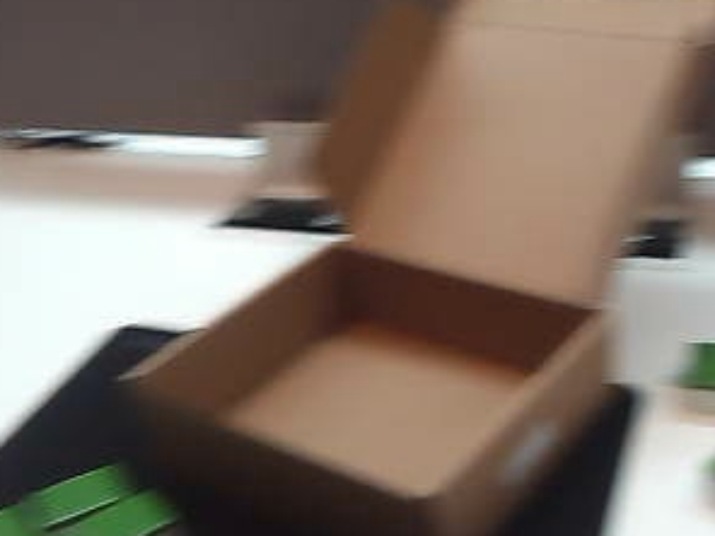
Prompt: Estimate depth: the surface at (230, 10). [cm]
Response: 94.7 cm

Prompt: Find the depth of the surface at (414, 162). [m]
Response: 0.703 m

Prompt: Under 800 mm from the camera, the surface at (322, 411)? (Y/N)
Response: Y

